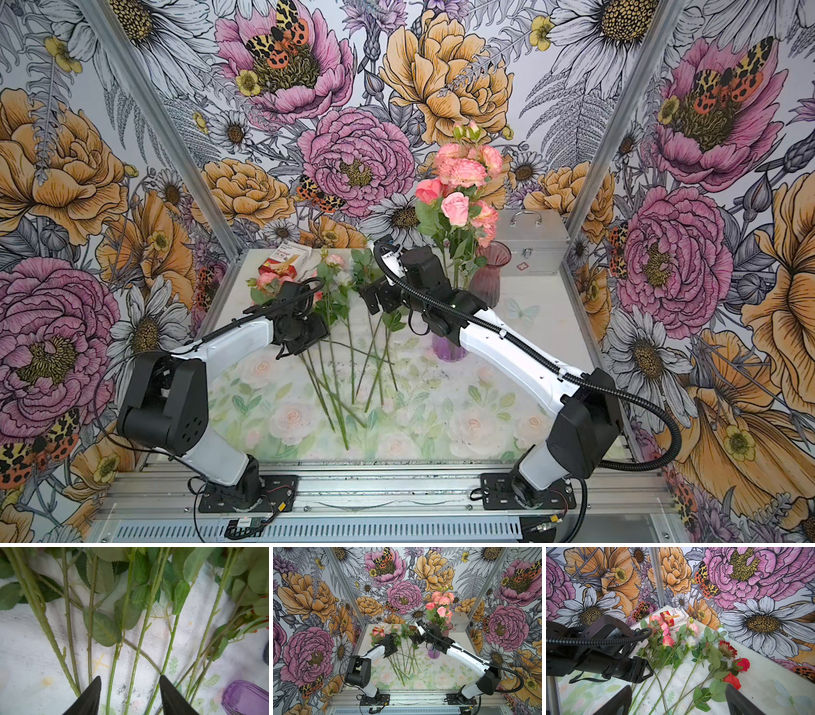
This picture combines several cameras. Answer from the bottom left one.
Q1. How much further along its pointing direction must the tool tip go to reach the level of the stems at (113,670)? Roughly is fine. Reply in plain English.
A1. Close to 4 centimeters.

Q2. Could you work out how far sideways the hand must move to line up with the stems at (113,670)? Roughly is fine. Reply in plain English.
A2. Best guess: 3 centimeters to the left.

